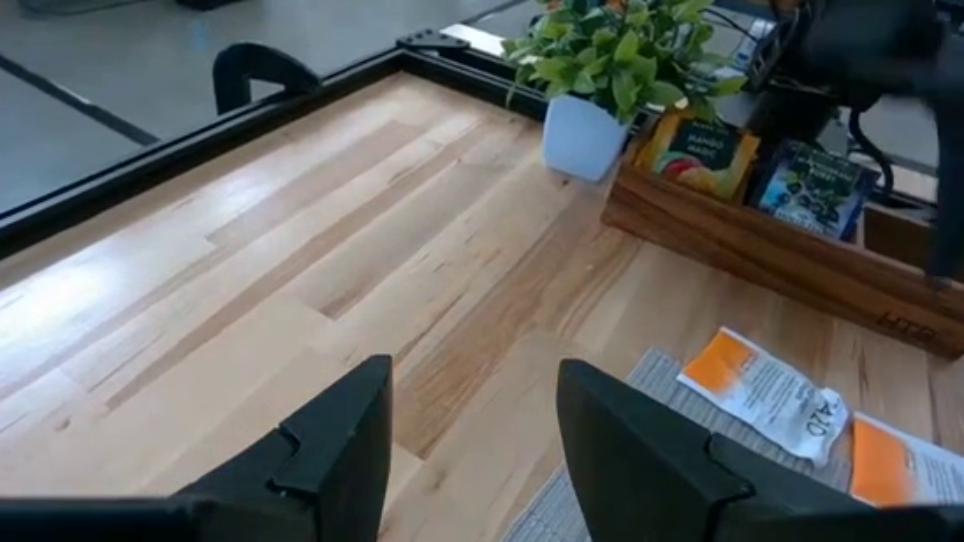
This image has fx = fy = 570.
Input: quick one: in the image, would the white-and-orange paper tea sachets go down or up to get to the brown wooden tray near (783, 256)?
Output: Up
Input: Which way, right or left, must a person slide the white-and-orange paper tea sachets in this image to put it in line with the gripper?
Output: Left
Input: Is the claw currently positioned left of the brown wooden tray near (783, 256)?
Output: Yes
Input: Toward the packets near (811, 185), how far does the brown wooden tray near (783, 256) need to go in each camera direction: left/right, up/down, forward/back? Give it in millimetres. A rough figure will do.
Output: Right by 23 millimeters, then up by 49 millimeters, then forward by 6 millimeters
